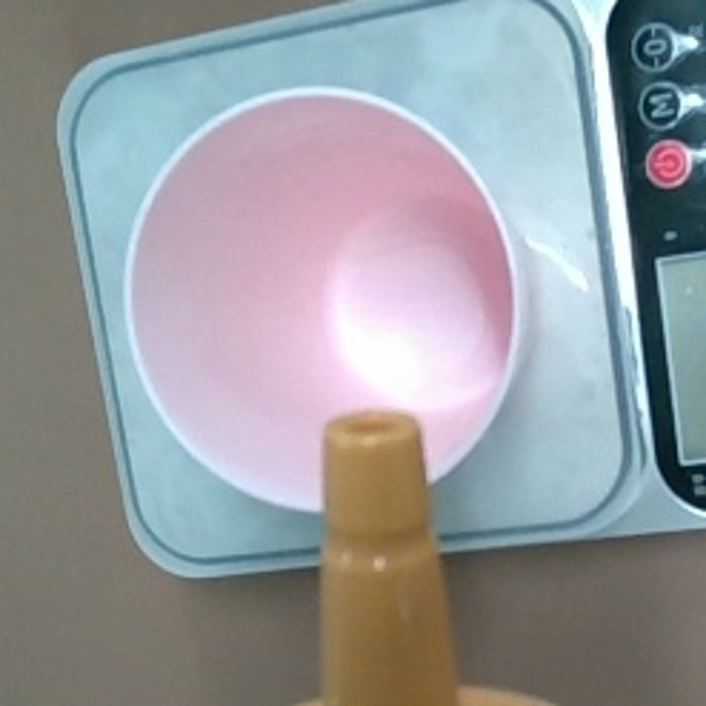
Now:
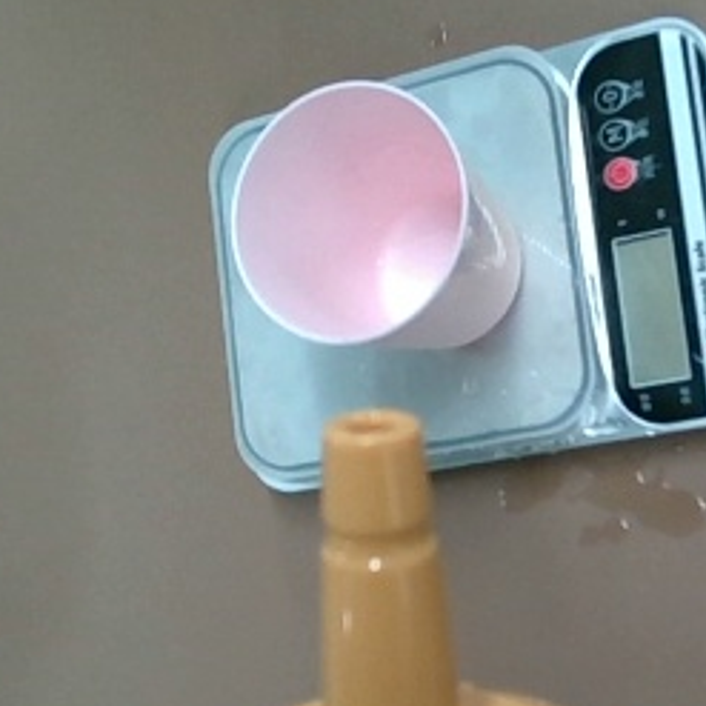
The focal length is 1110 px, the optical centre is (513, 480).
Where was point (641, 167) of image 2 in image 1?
[698, 155]
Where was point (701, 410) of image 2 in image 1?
out of view
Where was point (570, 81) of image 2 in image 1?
[597, 21]
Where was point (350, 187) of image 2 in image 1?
[292, 206]
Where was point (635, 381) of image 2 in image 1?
[686, 456]
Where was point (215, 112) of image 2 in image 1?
[52, 18]
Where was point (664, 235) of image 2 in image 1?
out of view
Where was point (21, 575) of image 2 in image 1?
out of view
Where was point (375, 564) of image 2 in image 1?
moved
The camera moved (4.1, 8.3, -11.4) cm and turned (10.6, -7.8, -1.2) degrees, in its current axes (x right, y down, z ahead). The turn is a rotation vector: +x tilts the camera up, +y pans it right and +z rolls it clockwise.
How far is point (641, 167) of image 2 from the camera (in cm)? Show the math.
Match in image 1: (698, 155)
Lens distortion: small
With the camera's turn undone = (698, 155) rotated by (-10.6, 7.8, 1.2) degrees = (853, 368)
Shift in x = 853 - 641 = 212 px
Pixels from centre = 853 - 513 = 340 px
Depth = (focal length * move right - pixels from centre * move ahead) / shift = (1110 * 4.1 - 340 * (-11.4)) / 212 = (4551 - (-3876)) / 212 = 8427 / 212 = 39.8 cm
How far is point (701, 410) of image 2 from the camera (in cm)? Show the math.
Match in image 1: out of view, so can't triangulate
Depth by eye ~ 38.5 cm
